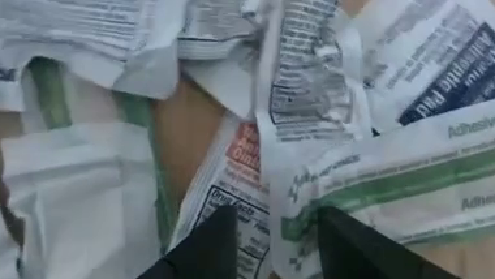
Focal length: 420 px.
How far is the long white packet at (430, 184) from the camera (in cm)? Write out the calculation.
True span ≈ 3.0 cm
Opposite edges: (415, 123), (445, 239)
Span in pixels = √((445 - 415)² + (239 - 123)²) = 120 px
Depth = focal length · true span / span in pixels = 420 · 3.0 / 120 = 10.5 cm
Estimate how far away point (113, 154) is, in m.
0.099
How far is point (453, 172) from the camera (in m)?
0.105
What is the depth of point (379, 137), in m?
0.105
